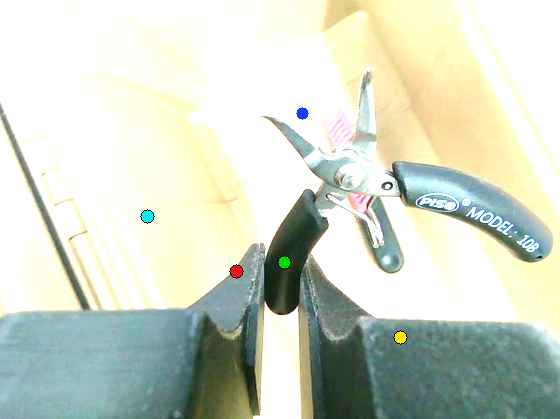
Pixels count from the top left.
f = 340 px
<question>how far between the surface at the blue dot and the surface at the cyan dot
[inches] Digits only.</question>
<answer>7</answer>
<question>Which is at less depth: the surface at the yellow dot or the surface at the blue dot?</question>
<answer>surface at the yellow dot</answer>
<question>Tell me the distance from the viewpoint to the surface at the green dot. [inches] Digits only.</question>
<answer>4</answer>
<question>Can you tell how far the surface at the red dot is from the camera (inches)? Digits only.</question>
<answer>4</answer>
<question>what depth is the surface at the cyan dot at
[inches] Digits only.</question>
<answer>8</answer>
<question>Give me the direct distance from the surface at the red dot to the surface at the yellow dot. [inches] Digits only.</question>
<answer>3</answer>
